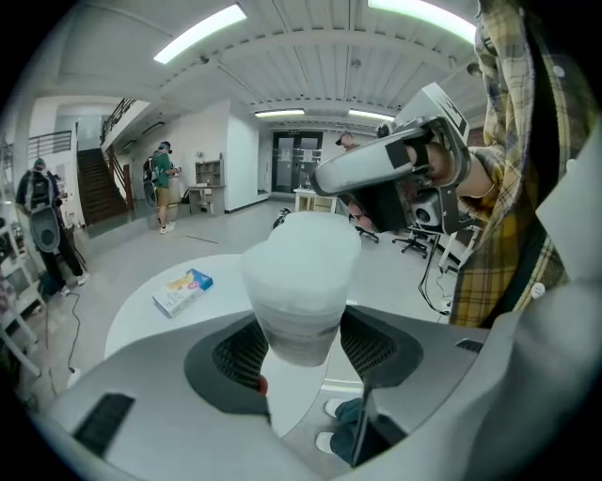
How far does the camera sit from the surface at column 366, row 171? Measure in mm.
Approximately 92 millimetres.
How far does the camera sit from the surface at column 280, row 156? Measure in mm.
Approximately 4808 millimetres.
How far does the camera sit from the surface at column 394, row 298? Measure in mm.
Approximately 1210 millimetres.
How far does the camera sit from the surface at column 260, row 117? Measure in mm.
Approximately 3362 millimetres.
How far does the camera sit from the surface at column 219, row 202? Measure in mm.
Approximately 2990 millimetres.
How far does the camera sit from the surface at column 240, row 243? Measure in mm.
Approximately 1930 millimetres.
